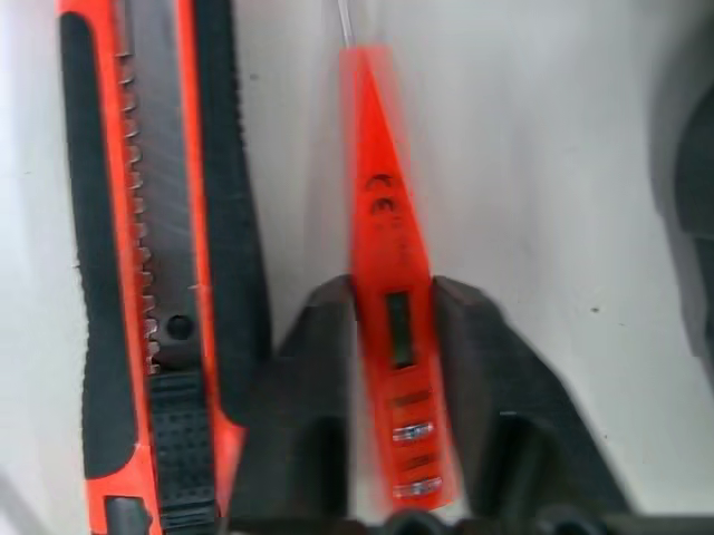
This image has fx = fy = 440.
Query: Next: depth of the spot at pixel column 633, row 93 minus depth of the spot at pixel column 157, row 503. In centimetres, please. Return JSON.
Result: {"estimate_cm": 2.3}
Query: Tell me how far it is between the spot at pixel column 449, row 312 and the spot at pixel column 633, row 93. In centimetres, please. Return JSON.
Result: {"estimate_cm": 7.3}
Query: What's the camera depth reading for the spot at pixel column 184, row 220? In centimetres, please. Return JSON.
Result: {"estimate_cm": 8.0}
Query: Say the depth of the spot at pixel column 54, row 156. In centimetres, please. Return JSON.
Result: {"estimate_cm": 8.9}
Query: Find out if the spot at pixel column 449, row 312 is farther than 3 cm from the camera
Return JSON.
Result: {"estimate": true}
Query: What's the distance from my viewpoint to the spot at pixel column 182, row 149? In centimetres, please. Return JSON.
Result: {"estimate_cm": 7.9}
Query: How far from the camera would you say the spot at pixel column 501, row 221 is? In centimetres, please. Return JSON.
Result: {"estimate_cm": 10.5}
